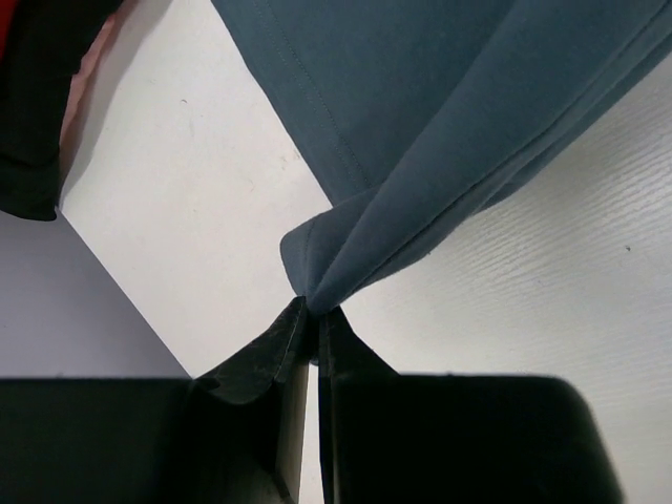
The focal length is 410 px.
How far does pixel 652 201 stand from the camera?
0.546ft

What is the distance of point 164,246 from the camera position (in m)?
0.32

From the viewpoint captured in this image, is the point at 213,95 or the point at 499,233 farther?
the point at 213,95

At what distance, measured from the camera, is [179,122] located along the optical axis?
0.26m

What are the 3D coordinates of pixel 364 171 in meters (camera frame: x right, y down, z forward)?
(0.017, -0.046, 0.217)

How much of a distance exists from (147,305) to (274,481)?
0.34 m

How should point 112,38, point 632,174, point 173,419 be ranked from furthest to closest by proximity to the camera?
point 112,38 > point 632,174 > point 173,419

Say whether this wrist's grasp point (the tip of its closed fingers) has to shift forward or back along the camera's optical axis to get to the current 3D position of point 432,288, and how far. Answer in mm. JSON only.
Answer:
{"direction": "forward", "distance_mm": 79}

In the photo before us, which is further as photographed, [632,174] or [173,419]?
[632,174]

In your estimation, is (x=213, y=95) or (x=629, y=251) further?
(x=213, y=95)

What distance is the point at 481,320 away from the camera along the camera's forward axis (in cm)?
22.4

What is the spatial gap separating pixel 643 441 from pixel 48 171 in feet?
1.35

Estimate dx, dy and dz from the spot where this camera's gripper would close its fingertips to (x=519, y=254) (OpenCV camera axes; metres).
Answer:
(0.097, -0.019, 0.050)

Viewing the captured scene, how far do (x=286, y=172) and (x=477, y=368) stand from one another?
0.16m

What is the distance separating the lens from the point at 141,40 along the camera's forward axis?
246mm

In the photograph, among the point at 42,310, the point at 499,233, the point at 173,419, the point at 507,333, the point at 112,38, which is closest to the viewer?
the point at 173,419

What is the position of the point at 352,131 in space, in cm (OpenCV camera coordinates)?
(1.0, -6.5, 21.1)

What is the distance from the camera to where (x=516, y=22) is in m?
0.15

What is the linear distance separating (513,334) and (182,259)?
237 millimetres

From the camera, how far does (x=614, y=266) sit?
183mm

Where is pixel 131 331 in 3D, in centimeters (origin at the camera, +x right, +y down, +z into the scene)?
(-19.8, 7.1, 40.2)

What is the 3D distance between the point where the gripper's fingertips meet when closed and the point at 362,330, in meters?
0.12

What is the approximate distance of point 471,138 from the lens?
150mm

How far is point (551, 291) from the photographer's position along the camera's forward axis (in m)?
0.20

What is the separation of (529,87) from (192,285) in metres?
0.27

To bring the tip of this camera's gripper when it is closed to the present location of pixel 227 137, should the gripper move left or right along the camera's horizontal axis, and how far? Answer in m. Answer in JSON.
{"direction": "left", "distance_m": 0.058}

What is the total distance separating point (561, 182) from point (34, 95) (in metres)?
0.29
